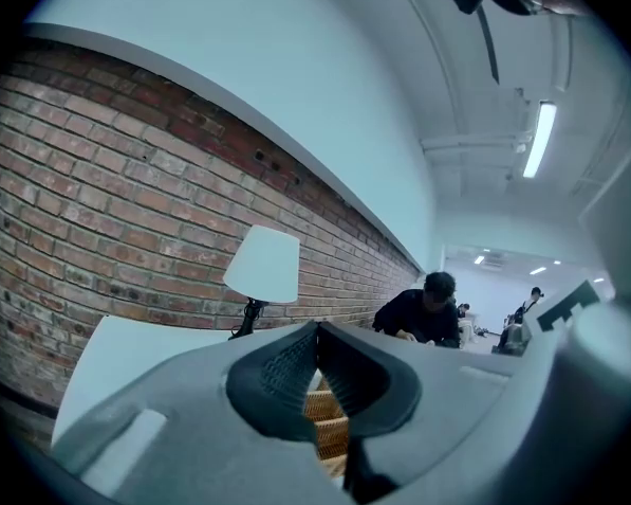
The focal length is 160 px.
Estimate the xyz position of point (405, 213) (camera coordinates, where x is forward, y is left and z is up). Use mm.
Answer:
(1295, -809, 349)

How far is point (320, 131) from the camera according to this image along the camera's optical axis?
525mm

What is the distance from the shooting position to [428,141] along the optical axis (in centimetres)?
144.2

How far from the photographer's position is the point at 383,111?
32.48 inches

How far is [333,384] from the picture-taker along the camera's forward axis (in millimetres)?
90

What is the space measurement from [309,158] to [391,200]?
750 mm

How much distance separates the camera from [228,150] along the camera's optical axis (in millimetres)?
449

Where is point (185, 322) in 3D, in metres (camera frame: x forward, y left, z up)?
(0.444, 0.448, -0.245)

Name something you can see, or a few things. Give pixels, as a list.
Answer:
- holder (325,422)

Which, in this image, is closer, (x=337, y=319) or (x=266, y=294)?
(x=266, y=294)

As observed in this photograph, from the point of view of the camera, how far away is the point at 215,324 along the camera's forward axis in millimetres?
518

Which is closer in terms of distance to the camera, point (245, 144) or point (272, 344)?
point (272, 344)

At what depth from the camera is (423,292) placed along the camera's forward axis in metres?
0.991

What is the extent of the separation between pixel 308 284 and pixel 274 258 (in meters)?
0.455

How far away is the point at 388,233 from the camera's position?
45.77 inches

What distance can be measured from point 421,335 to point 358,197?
104.5 cm

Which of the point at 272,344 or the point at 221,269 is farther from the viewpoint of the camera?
the point at 221,269

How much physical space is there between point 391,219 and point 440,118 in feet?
5.635
